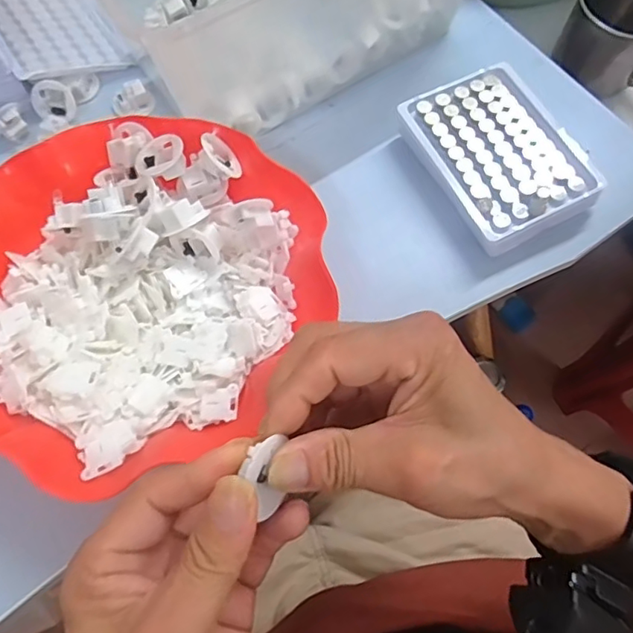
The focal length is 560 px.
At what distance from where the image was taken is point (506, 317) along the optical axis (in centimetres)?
106.2

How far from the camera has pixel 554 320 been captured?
121.5 centimetres

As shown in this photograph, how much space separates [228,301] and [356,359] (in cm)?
15.1

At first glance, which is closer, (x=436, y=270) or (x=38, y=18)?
(x=436, y=270)

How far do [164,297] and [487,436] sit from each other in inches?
8.47

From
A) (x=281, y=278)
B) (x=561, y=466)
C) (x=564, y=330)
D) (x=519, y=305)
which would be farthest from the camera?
(x=564, y=330)

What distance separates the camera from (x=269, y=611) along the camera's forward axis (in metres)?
0.413

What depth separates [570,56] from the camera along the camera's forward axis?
47.6 cm

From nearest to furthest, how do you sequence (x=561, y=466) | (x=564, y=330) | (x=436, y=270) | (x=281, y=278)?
(x=561, y=466)
(x=281, y=278)
(x=436, y=270)
(x=564, y=330)

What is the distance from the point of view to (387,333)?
22.1 centimetres

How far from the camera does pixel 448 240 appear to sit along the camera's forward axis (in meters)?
0.393

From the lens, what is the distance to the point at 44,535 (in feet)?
1.193

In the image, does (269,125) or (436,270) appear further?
(269,125)

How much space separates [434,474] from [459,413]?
0.083 feet

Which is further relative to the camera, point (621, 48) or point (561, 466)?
point (621, 48)

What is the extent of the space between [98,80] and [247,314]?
0.872ft

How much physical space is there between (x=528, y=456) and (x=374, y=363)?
2.86 inches

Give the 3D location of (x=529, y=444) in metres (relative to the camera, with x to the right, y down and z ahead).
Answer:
(0.086, 0.052, 0.225)

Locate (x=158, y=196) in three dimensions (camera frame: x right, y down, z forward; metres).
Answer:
(-0.096, -0.073, 0.340)

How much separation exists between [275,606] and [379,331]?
283 mm

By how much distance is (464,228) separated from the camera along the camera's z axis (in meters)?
0.390

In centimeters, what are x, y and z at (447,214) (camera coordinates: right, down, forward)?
(9.6, -7.5, 39.9)

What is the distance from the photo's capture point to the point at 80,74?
1.455 ft
